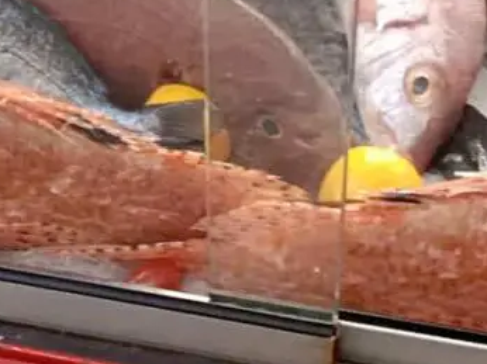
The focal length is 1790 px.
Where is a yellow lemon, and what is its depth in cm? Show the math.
Location: (368, 174)
Edges: (318, 189), (415, 167)
Size in pixels = √((415 - 318)² + (189 - 167)²) = 99 px
Real size ≈ 6.2 cm
Depth = focal length × real size / size in pixels = 1790 × 6.2 / 99 = 112.1 cm
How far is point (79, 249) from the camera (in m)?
1.15
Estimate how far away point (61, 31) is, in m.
1.22
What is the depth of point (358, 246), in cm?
109.5
